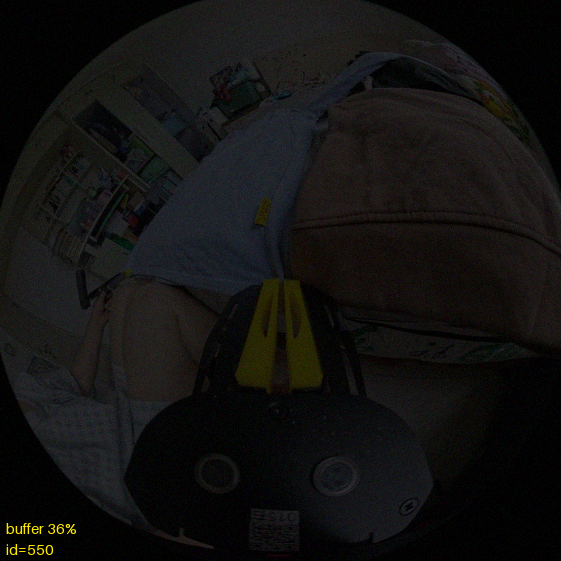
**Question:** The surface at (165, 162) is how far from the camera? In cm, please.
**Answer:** 161cm

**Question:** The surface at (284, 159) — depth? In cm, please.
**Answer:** 22cm

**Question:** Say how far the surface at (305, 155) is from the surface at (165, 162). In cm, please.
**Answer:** 262cm

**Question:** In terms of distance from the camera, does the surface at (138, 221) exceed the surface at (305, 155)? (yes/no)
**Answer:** yes

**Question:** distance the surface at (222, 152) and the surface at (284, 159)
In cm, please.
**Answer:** 43cm

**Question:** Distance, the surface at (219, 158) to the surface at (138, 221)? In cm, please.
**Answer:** 230cm

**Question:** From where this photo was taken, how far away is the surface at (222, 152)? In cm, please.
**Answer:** 47cm

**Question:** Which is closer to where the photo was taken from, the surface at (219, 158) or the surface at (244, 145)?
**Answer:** the surface at (244, 145)

